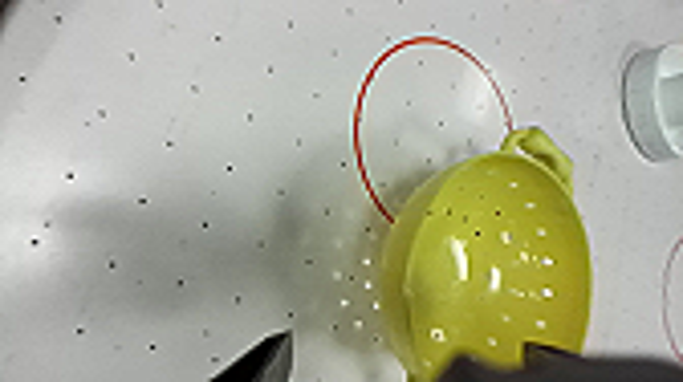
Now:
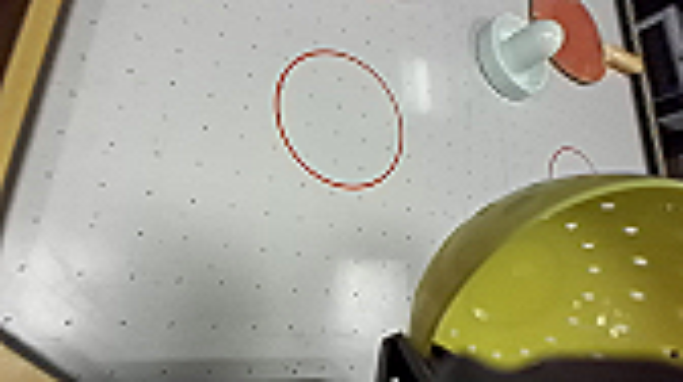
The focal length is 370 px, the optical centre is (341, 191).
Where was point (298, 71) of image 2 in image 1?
[399, 60]
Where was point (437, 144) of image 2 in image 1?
hidden
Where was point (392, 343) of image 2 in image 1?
on the gripper
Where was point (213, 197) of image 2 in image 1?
[237, 226]
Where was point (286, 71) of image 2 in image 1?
[384, 57]
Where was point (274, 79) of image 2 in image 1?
[366, 66]
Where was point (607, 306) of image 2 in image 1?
out of view
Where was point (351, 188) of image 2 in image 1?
hidden
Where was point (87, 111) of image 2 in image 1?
[75, 55]
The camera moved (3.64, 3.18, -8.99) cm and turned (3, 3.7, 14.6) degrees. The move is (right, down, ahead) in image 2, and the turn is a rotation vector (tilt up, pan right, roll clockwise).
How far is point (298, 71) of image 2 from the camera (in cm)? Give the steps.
In image 1: (399, 60)
Lens distortion: small
Corrected for the turn = (399, 60) rotated by (-3, -3.7, -14.6) degrees = (343, 75)
Disparity in x = 343 − 298 = 45 px
Pixels from centre = 343 − 341 = 2 px
Depth = (focal length × move right − pixels from centre × move ahead) ÷ disparity = (370 × 3.64 − 2 × (-8.99)) ÷ 45 = (1346.8 − (-17.98)) ÷ 45 = 1364.78 ÷ 45 = 30.3 cm
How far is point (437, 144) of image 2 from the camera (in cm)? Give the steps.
In image 1: hidden, so can't triangulate
Estimated depth ≈ 36.2 cm
